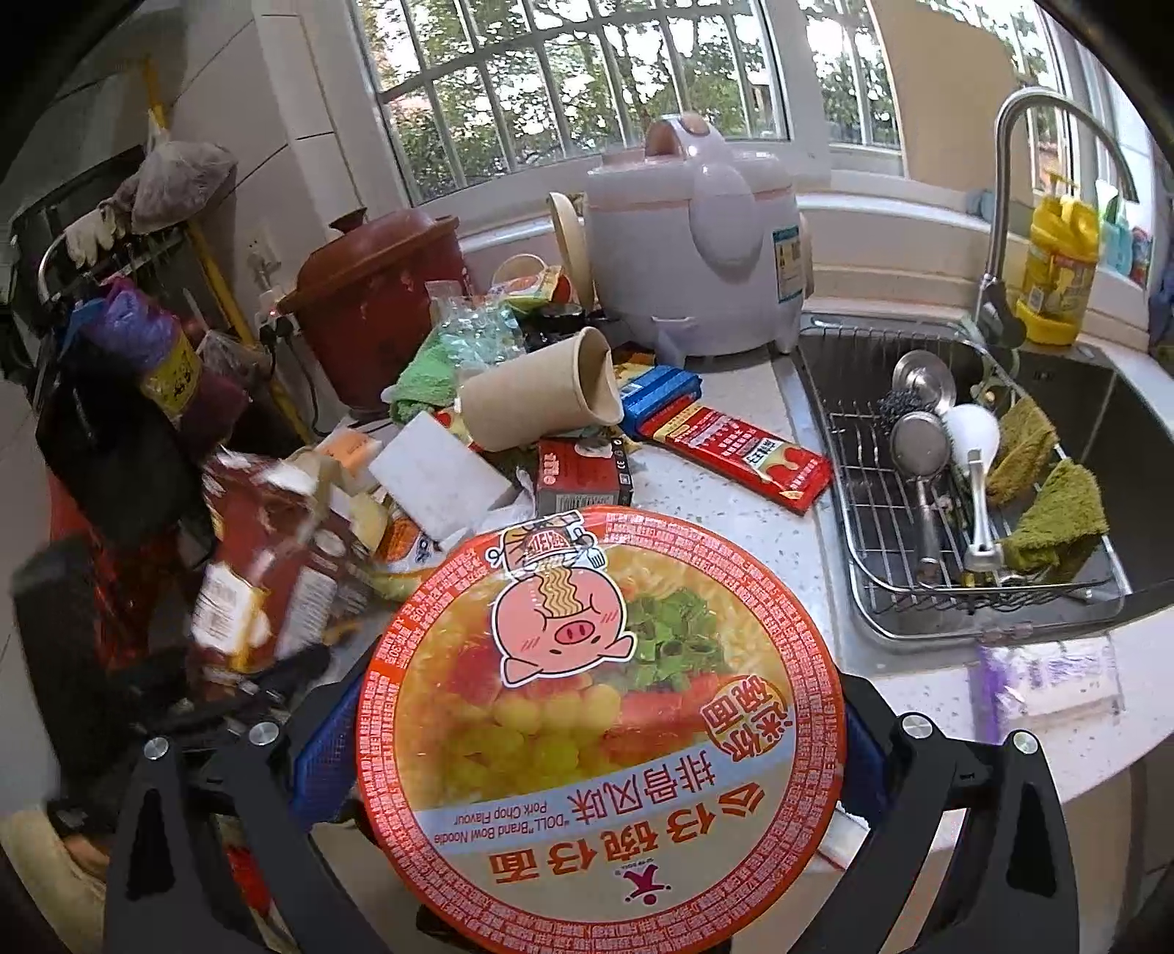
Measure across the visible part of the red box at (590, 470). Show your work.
Physical span ≈ 5.2 cm
Edge pixels: (536, 476), (628, 466)
Span in pixels = √((628 − 536)² + (476 − 466)²) = 93 px
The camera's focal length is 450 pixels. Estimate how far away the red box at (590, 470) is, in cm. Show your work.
Depth = focal length × physical span / span in pixels = 450 × 5.2 / 93 = 25.2 cm
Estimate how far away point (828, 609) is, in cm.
21.8
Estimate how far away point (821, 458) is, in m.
0.29
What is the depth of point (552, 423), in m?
0.25
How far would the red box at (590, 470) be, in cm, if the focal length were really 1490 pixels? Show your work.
Depth = focal length × physical span / span in pixels = 1490 × 5.2 / 93 = 83.3 cm
